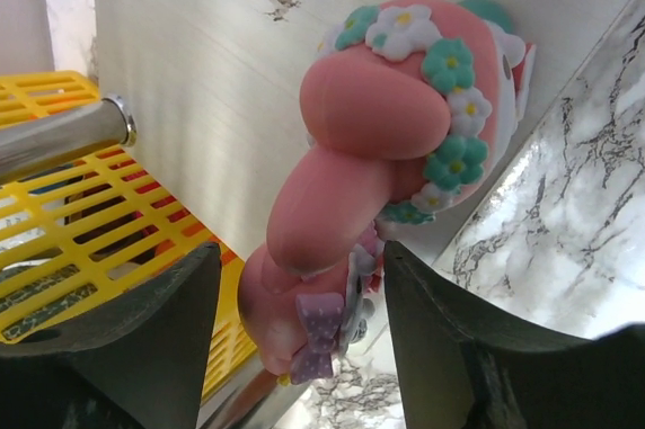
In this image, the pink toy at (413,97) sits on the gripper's right.
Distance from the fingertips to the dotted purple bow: 2.9 centimetres.
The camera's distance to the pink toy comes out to 7.0 centimetres.
